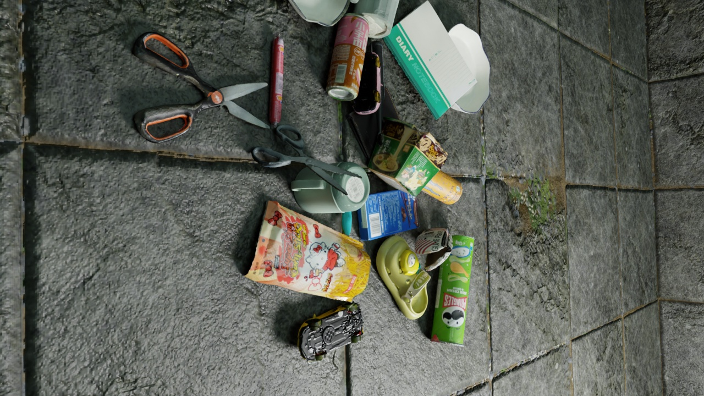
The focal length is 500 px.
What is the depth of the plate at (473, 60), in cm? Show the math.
Opposite edges: (466, 26), (469, 113)
Real size across the line of sight ~ 20.5 cm
Size in pixels = sqrt((469 - 466)**2 + (113 - 26)**2) = 87 px
Depth = focal length * real size / size in pixels = 500 * 20.5 / 87 = 117.8 cm
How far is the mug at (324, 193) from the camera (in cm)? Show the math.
Opposite edges: (293, 194), (369, 183)
Real size across the line of sight ~ 12.6 cm
Size in pixels = sqrt((369 - 293)**2 + (194 - 183)**2) = 77 px
Depth = focal length * real size / size in pixels = 500 * 12.6 / 77 = 81.8 cm
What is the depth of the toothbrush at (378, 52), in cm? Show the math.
Opposite edges: (375, 41), (378, 142)
Real size across the line of sight ~ 19.1 cm
Size in pixels = sqrt((378 - 375)**2 + (142 - 41)**2) = 101 px
Depth = focal length * real size / size in pixels = 500 * 19.1 / 101 = 94.6 cm
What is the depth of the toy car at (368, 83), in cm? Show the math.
Opposite edges: (377, 53), (360, 115)
Real size across the line of sight ~ 11.7 cm
Size in pixels = sqrt((377 - 360)**2 + (115 - 53)**2) = 64 px
Depth = focal length * real size / size in pixels = 500 * 11.7 / 64 = 91.4 cm
